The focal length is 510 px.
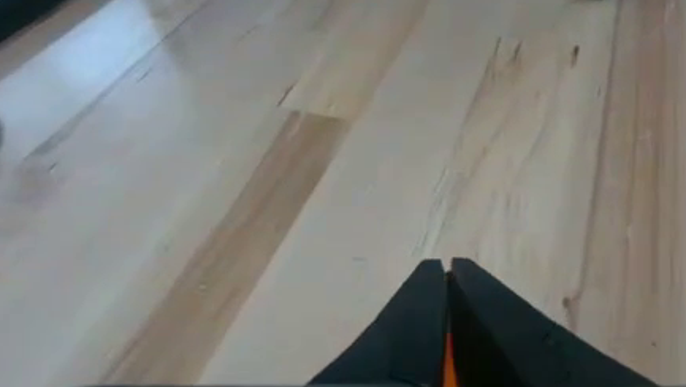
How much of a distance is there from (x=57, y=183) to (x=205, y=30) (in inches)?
4.55

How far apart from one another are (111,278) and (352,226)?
8.3 centimetres

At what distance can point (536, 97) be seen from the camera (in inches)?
8.29

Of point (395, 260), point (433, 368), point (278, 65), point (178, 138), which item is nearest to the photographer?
point (433, 368)

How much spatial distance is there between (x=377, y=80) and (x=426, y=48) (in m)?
0.033

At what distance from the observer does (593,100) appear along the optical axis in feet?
0.667

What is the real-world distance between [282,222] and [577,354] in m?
0.135

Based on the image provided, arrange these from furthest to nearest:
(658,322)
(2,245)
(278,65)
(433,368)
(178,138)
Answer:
(278,65) > (178,138) > (2,245) > (658,322) > (433,368)

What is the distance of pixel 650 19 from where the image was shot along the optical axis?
23.6 centimetres

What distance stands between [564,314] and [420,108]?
0.352ft

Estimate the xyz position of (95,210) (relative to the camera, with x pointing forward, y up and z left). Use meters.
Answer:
(0.208, -0.006, 0.093)

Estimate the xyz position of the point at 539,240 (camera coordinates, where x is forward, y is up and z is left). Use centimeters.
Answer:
(16.3, -1.5, -6.5)

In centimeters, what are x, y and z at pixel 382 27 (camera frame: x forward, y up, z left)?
(26.6, 8.6, -2.1)

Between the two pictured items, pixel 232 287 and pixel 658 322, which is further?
pixel 232 287

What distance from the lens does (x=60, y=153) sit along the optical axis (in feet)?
0.771

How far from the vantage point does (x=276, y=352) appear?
154 millimetres

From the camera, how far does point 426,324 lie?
0.073 m

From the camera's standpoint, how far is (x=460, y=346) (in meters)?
0.087

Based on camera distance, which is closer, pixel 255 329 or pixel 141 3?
pixel 255 329

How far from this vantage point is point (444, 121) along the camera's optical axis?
0.688 feet

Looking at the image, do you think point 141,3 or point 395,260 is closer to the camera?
point 395,260

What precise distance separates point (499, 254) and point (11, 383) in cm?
15.2

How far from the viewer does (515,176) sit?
0.600 feet
